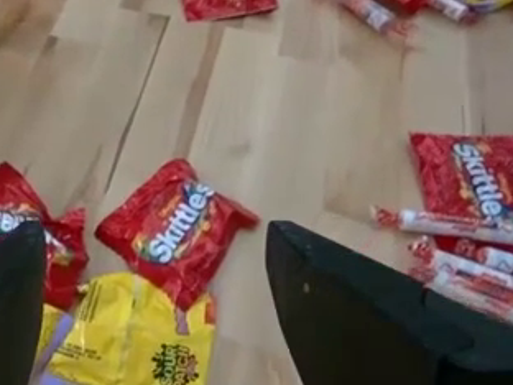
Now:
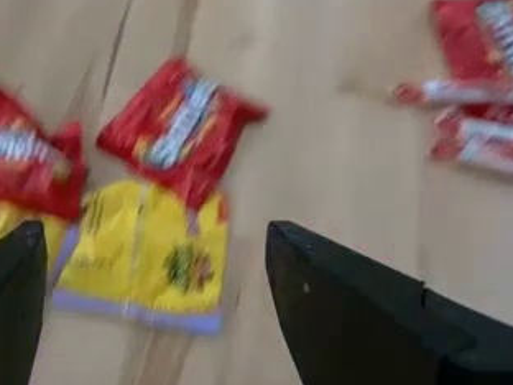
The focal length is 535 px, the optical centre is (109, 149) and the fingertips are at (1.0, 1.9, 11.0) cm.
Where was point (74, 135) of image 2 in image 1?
[78, 221]
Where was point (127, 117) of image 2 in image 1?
[128, 210]
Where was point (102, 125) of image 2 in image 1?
[103, 216]
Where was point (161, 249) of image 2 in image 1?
[150, 344]
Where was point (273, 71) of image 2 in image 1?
[267, 182]
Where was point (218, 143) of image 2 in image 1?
[211, 245]
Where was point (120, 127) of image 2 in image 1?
[121, 219]
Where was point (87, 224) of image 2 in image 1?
[83, 311]
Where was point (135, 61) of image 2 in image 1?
[138, 159]
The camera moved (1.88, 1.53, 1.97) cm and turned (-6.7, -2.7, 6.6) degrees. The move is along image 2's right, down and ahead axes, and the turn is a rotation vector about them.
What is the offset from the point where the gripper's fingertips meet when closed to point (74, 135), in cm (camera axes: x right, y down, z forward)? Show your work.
Match in image 1: (78, 221)
Lens distortion: small
With the camera's turn undone = (78, 221) rotated by (6.7, 2.7, -6.6) degrees = (108, 160)
Parallax in x = 108 - 74 = 34 px
Pixels from centre = 108 - 109 = -1 px
Depth = (focal length * move right - pixels from centre * move ahead) / parallax = (535 * 1.88 - (-1) * 1.97) / 34 = (1005.8 - (-1.97)) / 34 = 1007.77 / 34 = 29.6 cm
Right of the camera = (x - centre x) * depth / focal length = (74 - 109) * 29.6 / 535 = -1.9 cm
Down from the camera = (y - centre y) * depth / focal length = (135 - 149) * 29.6 / 535 = -0.8 cm
Offset = (right, down, depth) - fingertips = (-1.9, -0.8, 29.6) - (1.0, 1.9, 11.0) = (-2.9, -2.7, 18.6) cm
Is that point where the fingertips would close? no
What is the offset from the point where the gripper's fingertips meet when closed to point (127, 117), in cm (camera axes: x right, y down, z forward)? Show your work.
Match in image 1: (128, 210)
Lens distortion: small
With the camera's turn undone = (128, 210) rotated by (6.7, 2.7, -6.6) degrees = (156, 143)
Parallax in x = 156 - 127 = 29 px
Pixels from centre = 156 - 109 = 47 px
Depth = (focal length * move right - pixels from centre * move ahead) / parallax = (535 * 1.88 - 47 * 1.97) / 29 = (1005.8 - 92.59) / 29 = 913.21 / 29 = 31.5 cm
Right of the camera = (x - centre x) * depth / focal length = (127 - 109) * 31.5 / 535 = 1.1 cm
Down from the camera = (y - centre y) * depth / focal length = (117 - 149) * 31.5 / 535 = -1.9 cm
Offset = (right, down, depth) - fingertips = (1.1, -1.9, 31.5) - (1.0, 1.9, 11.0) = (0.1, -3.8, 20.5) cm
Is that point where the fingertips would close? no
